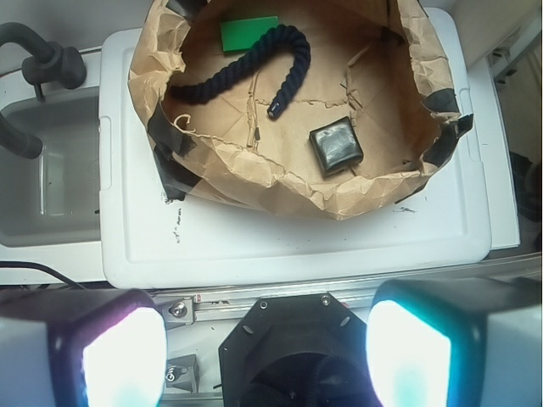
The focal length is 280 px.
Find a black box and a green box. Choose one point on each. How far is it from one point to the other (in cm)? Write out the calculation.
Black box: at (335, 147), depth ≈ 27.4 cm
Green box: at (248, 31), depth ≈ 29.2 cm
Gap in the image plane ≈ 15.6 cm
Depth gap = 29.2 - 27.4 = 1.8 cm
Distance = √(gap in the image plane² + depth gap²) = √(15.6² + 1.8²) = 15.7 cm
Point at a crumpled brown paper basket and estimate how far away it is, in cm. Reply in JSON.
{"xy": [280, 182], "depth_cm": 17.5}
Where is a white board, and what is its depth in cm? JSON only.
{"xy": [280, 246], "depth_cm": 29.1}
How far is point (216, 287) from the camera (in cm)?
29.2
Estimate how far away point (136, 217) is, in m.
0.302
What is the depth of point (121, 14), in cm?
30.3
